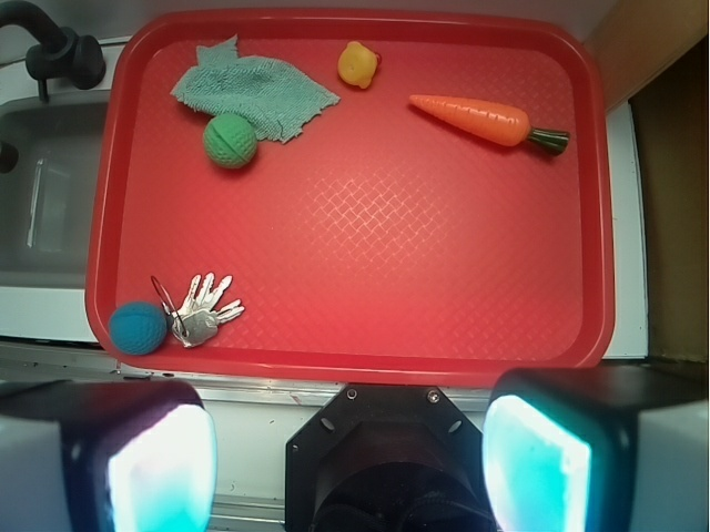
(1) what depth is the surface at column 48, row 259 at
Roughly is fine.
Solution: 32 cm
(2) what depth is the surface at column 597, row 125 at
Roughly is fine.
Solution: 29 cm
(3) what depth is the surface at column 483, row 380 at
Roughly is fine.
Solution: 27 cm
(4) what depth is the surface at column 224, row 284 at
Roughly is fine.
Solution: 29 cm
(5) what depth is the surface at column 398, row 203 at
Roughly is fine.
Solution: 30 cm
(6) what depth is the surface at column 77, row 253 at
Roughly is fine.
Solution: 32 cm
